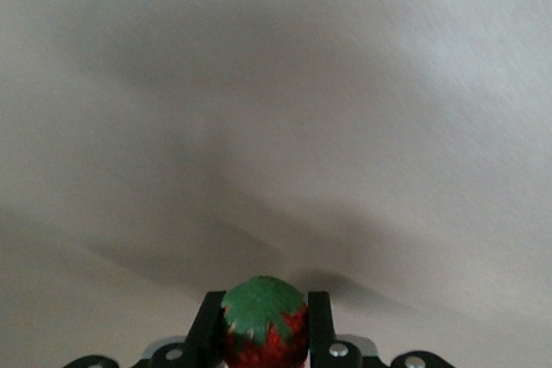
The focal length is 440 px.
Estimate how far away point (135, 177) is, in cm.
17.0
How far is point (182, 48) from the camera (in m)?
0.156
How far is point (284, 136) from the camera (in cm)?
16.2
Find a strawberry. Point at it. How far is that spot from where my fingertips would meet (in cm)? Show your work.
Where the fingertips would meet: at (268, 316), depth ≈ 16.4 cm
Strawberry: at (265, 311), depth ≈ 13.7 cm
Ahead = object depth - fingertip depth = 13.7 - 16.4 = -2.7 cm
Right of the fingertips ≈ 0.1 cm
Down from the fingertips ≈ -1.2 cm
Total distance = sqrt(ahead^2 + right^2 + down^2) = sqrt((-2.7)^2 + 0.1^2 + (-1.2)^2) = 3.0 cm
